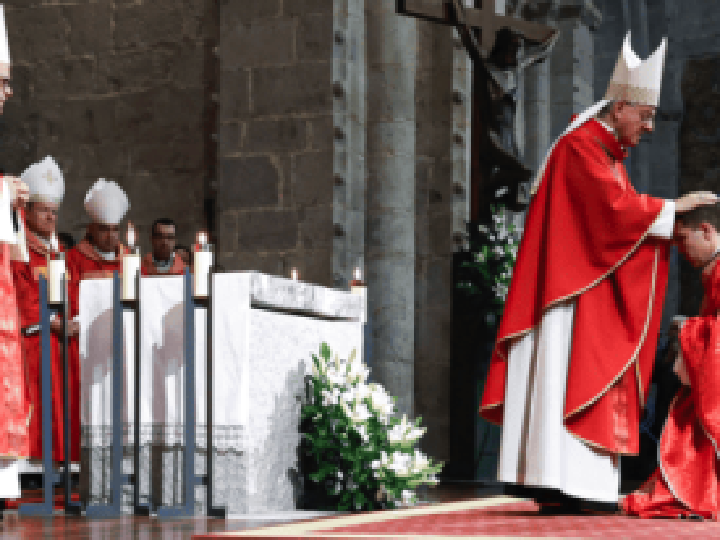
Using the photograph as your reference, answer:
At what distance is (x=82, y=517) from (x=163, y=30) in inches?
189

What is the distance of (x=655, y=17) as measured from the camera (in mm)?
17990

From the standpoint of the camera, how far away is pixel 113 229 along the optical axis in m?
9.38

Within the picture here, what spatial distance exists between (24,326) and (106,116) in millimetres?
3669

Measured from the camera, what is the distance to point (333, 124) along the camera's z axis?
9792 millimetres

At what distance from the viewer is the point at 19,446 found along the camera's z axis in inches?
227

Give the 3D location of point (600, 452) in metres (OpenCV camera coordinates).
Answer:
(0.89, 0.67, 6.19)

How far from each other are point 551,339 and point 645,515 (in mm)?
737

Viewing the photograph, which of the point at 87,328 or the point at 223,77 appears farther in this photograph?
the point at 223,77

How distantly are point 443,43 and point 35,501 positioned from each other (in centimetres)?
425

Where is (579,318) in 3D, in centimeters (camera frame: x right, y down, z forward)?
(82, 18, 625)

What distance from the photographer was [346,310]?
736 cm

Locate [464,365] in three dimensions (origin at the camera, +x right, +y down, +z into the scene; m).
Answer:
(0.63, 0.57, 10.00)

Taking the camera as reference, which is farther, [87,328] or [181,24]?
[181,24]

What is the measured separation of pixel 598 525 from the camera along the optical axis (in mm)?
5663

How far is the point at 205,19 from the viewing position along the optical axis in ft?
34.9

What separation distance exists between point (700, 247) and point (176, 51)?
5225 mm

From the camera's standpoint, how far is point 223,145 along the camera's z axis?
1009 cm

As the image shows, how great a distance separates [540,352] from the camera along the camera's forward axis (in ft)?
20.8

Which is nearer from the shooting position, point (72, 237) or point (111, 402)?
point (111, 402)

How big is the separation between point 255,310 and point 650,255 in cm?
156
